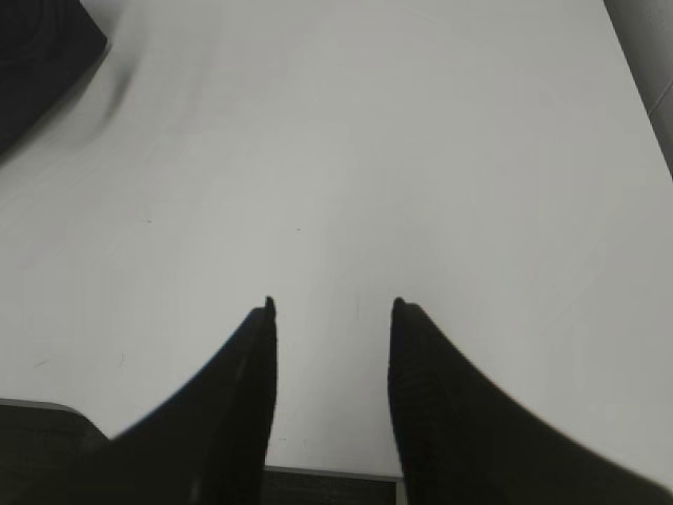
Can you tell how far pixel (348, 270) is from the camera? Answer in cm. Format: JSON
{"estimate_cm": 37.9}

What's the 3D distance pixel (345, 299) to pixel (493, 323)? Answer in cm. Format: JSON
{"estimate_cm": 10.4}

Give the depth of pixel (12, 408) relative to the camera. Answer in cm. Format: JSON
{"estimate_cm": 31.9}

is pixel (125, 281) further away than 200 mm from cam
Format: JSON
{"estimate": true}

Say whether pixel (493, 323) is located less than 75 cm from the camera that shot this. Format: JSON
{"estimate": true}

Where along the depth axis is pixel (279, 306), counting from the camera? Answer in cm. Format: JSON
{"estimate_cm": 36.2}

